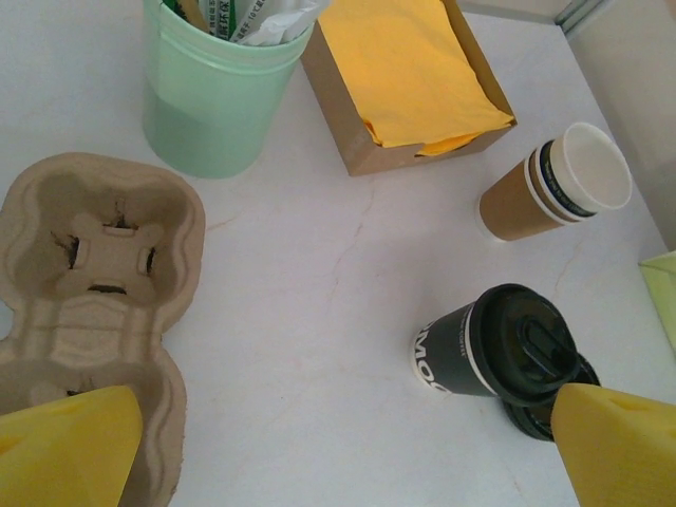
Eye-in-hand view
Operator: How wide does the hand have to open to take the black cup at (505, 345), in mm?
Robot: 78
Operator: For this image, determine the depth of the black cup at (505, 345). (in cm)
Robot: 28.1
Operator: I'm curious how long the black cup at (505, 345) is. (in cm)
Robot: 11.5
